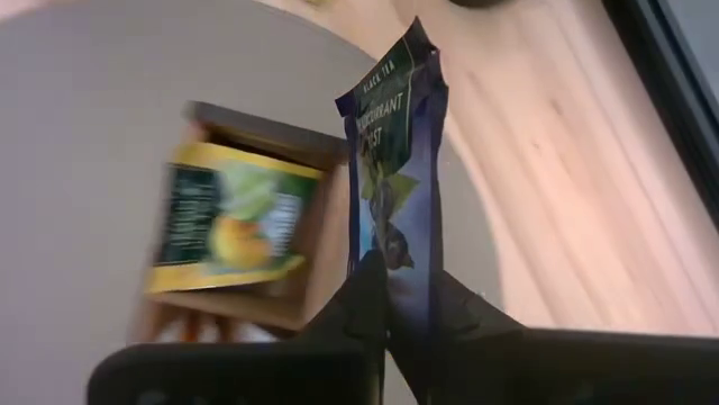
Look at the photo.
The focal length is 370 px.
Prompt: Tell me the depth offset from the dark blue tea packet near (396,192) to the yellow-green packet near (230,223).
Response: About 7.4cm

Prompt: Estimate how far from the lens the point at (652,174) is.
Response: About 24.1cm

Prompt: i need the depth for the point at (306,205)
Response: About 18.6cm

Prompt: How far away does the point at (84,257) sit from the point where this was shot?
Response: About 19.7cm

